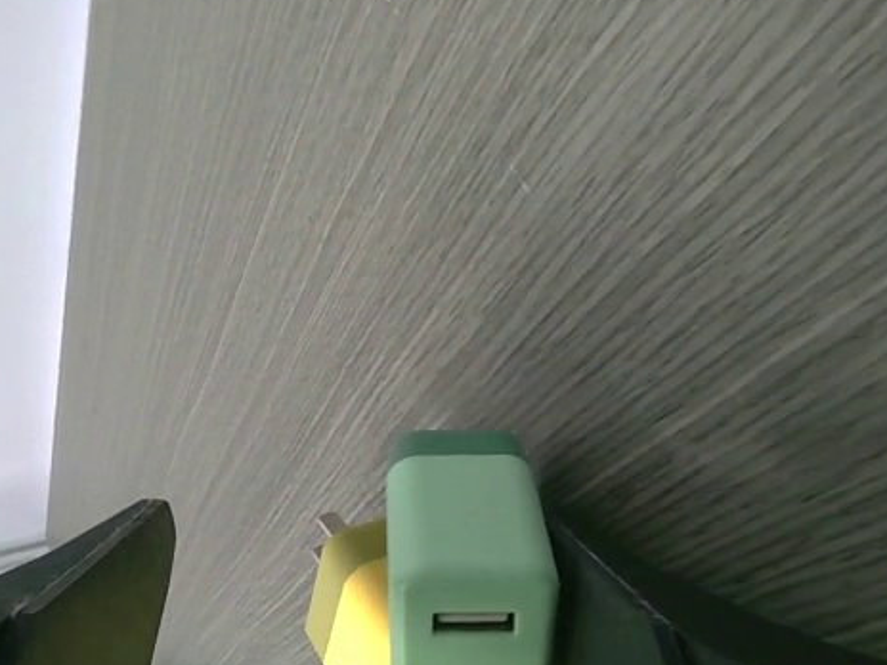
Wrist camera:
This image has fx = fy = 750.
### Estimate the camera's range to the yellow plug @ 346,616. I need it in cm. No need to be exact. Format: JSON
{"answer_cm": 17}

